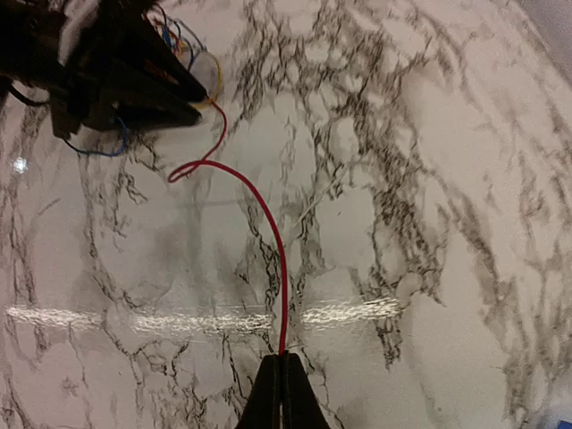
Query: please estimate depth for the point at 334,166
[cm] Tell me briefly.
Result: Its depth is about 21.6 cm.
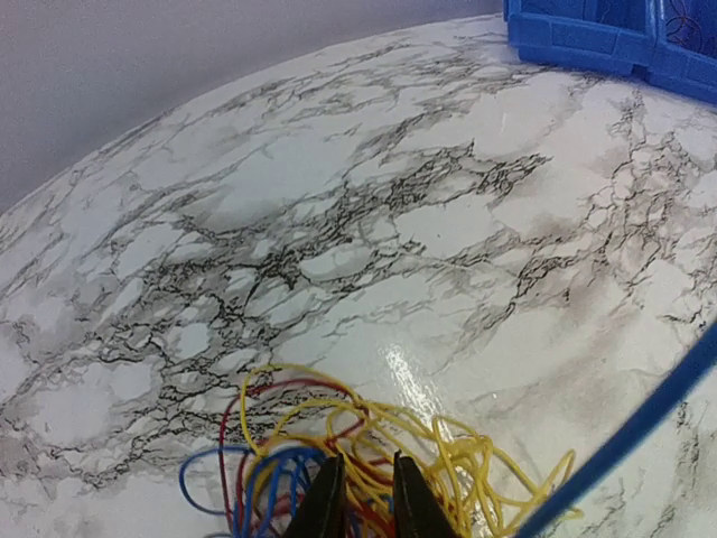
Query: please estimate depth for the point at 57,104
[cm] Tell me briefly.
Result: Its depth is about 32.6 cm.
